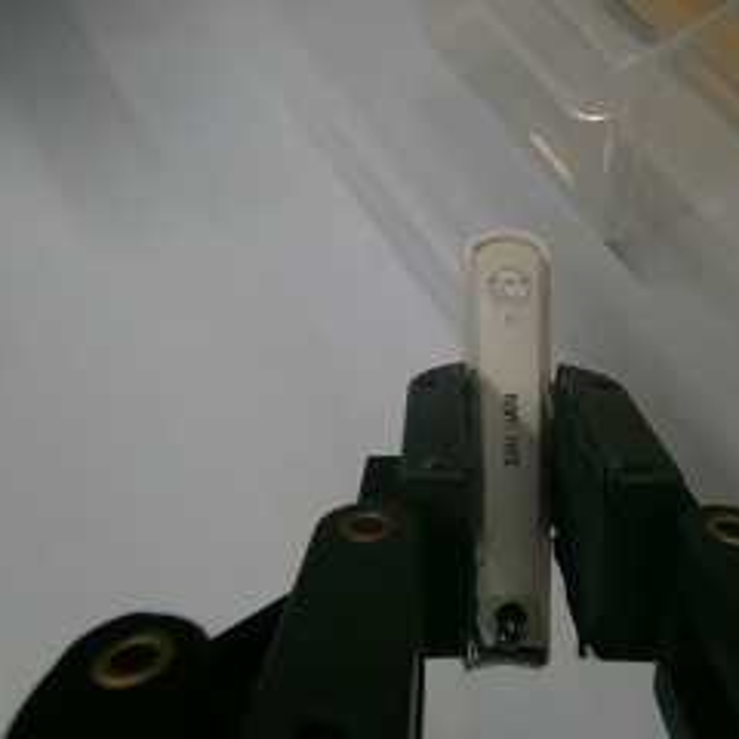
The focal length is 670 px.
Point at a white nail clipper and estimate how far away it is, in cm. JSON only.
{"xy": [509, 281], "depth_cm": 9.3}
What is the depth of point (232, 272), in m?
0.246
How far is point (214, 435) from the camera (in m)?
0.225
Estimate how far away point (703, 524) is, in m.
0.069
